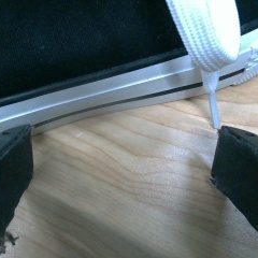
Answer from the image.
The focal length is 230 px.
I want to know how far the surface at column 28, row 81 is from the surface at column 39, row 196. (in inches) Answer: 1.9 in.
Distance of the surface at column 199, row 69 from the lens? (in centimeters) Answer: 10.5 cm.
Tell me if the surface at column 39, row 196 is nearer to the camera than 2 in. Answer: No.
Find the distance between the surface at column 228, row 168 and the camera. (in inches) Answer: 3.3 in.
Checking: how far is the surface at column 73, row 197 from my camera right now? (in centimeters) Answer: 9.6 cm.
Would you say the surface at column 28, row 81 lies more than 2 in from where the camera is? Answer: Yes.
